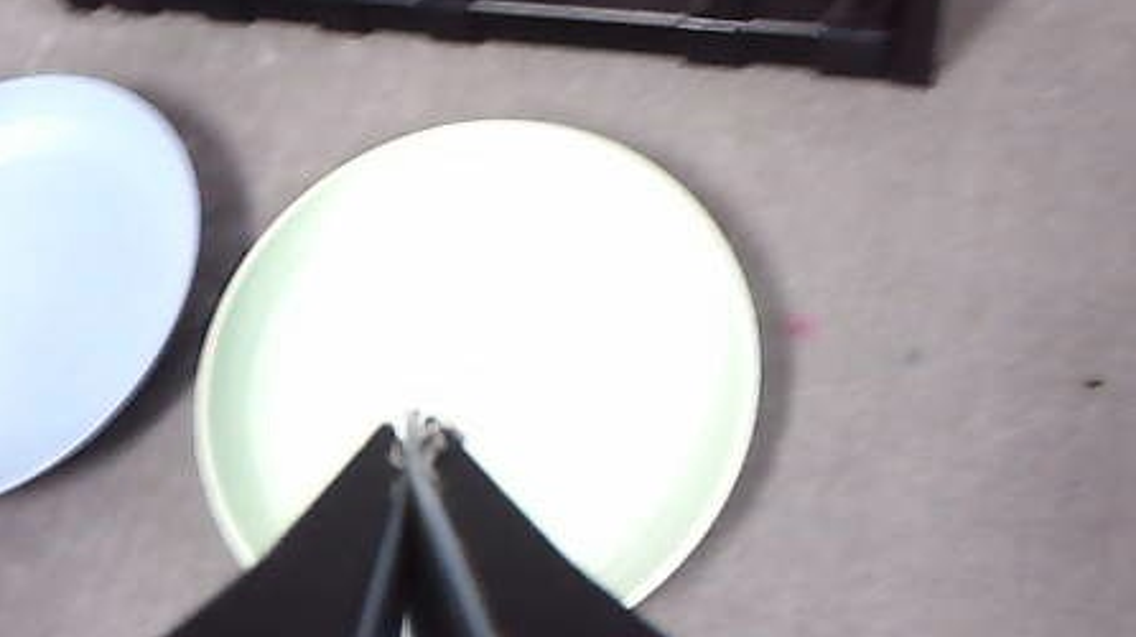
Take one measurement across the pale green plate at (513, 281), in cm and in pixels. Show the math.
Actual span ≈ 20.7 cm
Opposite edges: (211, 323), (758, 381)
Apparent span = √((758 − 211)² + (381 − 323)²) = 550 px
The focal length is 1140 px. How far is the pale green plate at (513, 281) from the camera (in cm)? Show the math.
Depth = focal length × actual span ÷ apparent span = 1140 × 20.7 ÷ 550 = 42.9 cm
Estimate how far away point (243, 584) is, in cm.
9.2
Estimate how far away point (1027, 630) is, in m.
0.341
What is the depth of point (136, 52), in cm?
55.4
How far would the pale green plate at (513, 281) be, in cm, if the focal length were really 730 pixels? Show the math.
Depth = focal length × actual span ÷ apparent span = 730 × 20.7 ÷ 550 = 27.5 cm
